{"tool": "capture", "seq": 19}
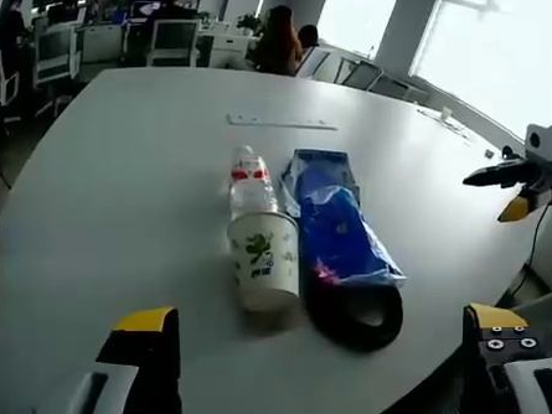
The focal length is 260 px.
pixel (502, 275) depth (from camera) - 32.9 centimetres
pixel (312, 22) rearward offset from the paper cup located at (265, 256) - 375.9 centimetres
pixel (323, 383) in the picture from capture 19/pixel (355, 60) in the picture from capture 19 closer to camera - pixel (323, 383) in the picture from capture 19
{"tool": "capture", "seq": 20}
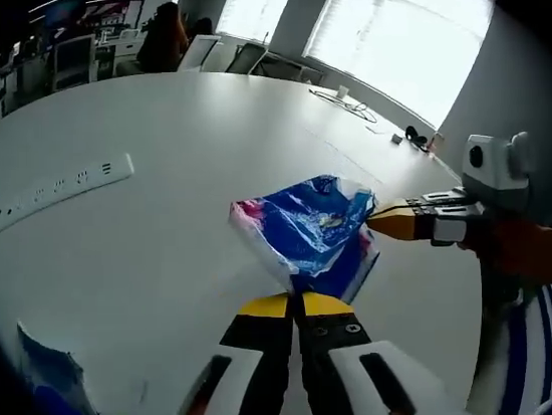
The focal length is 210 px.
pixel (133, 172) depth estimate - 24.2 centimetres
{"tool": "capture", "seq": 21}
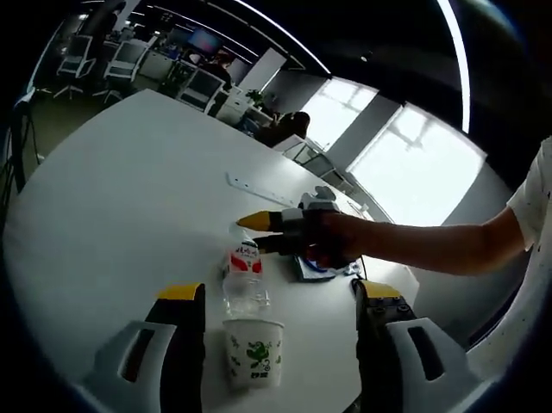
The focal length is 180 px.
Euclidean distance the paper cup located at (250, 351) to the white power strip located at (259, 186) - 48.9 centimetres
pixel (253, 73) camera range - 444.5 centimetres
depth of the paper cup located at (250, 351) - 13.6 centimetres
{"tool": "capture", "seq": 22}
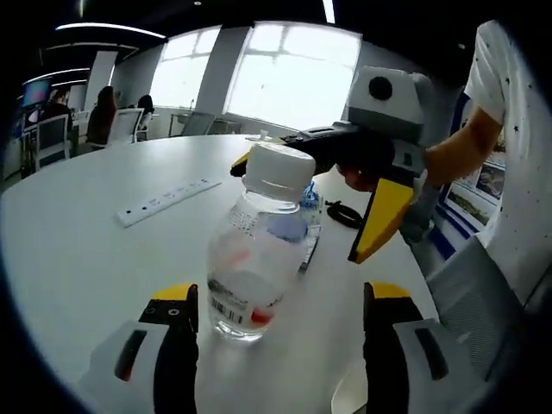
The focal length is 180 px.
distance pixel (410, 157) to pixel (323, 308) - 20.0 centimetres
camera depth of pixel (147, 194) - 31.3 centimetres
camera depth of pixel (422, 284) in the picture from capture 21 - 160.1 centimetres
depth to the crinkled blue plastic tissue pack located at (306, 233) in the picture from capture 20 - 14.4 centimetres
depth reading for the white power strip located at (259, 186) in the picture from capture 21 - 57.8 centimetres
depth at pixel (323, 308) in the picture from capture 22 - 20.5 centimetres
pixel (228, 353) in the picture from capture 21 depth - 14.0 centimetres
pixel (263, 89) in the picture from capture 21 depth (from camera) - 512.1 centimetres
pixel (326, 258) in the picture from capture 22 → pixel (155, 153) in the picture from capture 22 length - 69.7 centimetres
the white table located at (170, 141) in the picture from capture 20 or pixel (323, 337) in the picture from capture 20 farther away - the white table located at (170, 141) in the picture from capture 20
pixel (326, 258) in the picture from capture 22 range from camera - 30.6 centimetres
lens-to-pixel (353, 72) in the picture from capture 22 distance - 182.6 centimetres
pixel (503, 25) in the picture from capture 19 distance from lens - 129.4 centimetres
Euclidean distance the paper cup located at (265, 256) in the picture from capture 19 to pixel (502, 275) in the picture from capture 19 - 43.2 centimetres
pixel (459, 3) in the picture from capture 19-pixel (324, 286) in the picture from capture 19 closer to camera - pixel (324, 286) in the picture from capture 19
